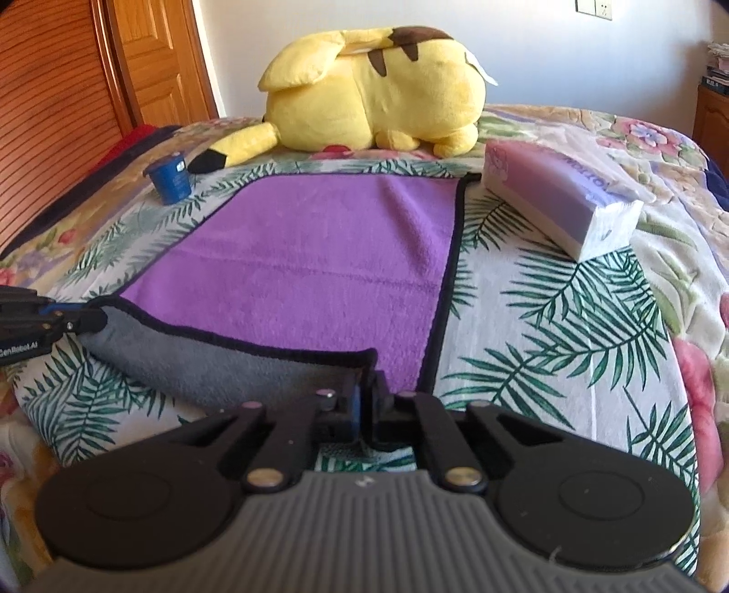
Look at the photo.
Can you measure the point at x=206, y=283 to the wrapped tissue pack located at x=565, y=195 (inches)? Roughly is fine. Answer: 12 in or so.
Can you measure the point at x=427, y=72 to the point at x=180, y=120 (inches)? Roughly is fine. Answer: 60 in or so.
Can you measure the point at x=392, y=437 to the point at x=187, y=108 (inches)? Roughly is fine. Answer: 75 in or so.
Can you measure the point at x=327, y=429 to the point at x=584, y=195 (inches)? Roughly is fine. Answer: 10 in or so.
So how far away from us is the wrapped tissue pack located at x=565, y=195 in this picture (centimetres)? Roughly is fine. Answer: That's 23 cm.
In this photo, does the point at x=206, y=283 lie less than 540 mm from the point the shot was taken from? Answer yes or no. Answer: yes
